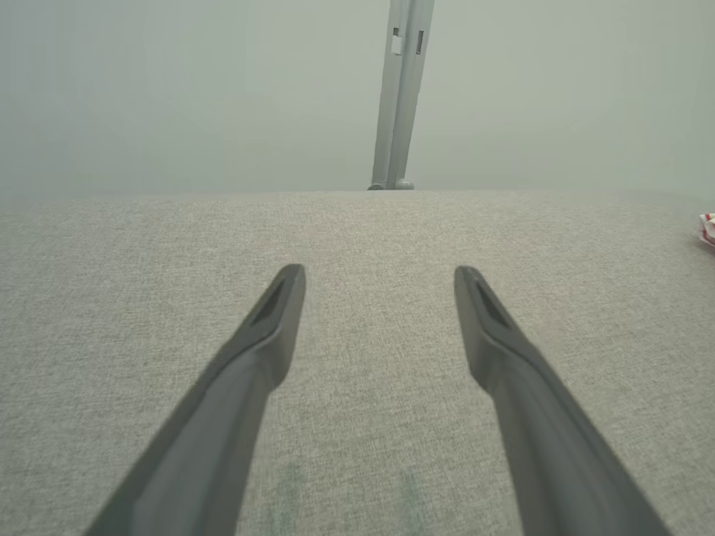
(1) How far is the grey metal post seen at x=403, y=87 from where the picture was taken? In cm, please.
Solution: 62.8 centimetres
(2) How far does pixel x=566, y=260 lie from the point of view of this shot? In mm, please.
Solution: 292 millimetres
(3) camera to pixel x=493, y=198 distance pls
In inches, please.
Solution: 15.8 inches
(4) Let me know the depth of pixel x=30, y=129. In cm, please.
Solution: 53.5 centimetres
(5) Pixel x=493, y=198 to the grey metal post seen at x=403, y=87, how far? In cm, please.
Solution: 33.4 centimetres
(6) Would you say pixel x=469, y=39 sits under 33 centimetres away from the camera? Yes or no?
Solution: No
